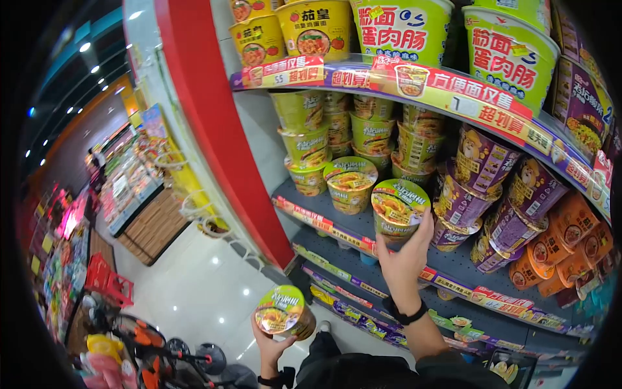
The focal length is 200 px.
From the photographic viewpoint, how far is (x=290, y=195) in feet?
2.03

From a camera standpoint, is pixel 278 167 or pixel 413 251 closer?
pixel 413 251

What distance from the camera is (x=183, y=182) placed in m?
0.82

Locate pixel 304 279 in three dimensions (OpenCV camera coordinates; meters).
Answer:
(-0.124, 0.498, 1.199)

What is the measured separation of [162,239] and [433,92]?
2.77 metres

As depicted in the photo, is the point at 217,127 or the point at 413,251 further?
the point at 217,127

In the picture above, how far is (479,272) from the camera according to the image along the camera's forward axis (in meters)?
0.36

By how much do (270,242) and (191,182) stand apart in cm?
47.1

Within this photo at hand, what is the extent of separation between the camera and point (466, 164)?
0.27 meters

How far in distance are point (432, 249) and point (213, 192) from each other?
0.71 metres

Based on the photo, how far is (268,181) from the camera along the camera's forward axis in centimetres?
60.7

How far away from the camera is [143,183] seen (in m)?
1.52

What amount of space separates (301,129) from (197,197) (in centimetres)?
70.9

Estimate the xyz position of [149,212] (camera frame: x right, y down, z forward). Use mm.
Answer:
(-1853, 120, 1507)

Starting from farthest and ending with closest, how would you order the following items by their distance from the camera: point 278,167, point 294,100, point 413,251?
point 278,167
point 294,100
point 413,251

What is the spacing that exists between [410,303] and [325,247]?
1.573 ft

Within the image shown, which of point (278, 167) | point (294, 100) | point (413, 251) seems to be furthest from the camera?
point (278, 167)

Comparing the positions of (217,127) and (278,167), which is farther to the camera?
(278,167)

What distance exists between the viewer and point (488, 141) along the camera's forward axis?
0.20 m

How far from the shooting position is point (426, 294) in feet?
1.94

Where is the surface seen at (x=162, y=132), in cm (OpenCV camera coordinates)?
(-60.6, -25.9, 52.9)

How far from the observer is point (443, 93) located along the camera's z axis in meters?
0.16

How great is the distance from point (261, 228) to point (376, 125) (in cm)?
47.6
